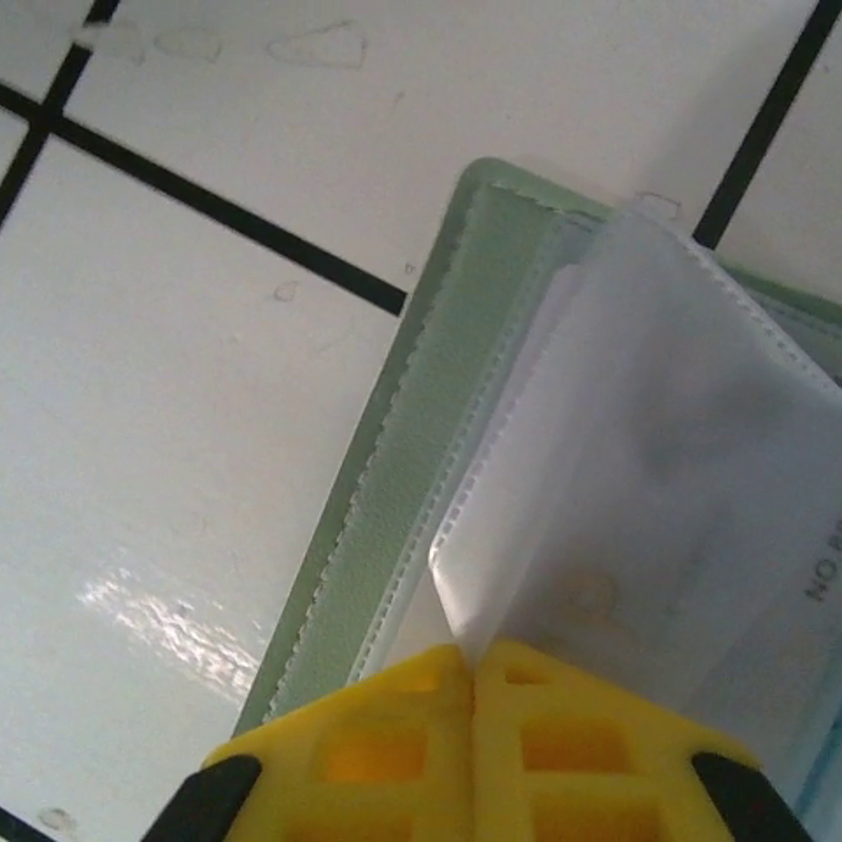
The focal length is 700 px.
Operator: The credit card at 830,560 would vanish from the frame earliest under a pan in which direction, left or right? Return JSON.
Robot: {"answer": "left"}
Operator: Turned upside down, would this picture show the credit card at 830,560 on the gripper's right? Return JSON.
Robot: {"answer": "no"}
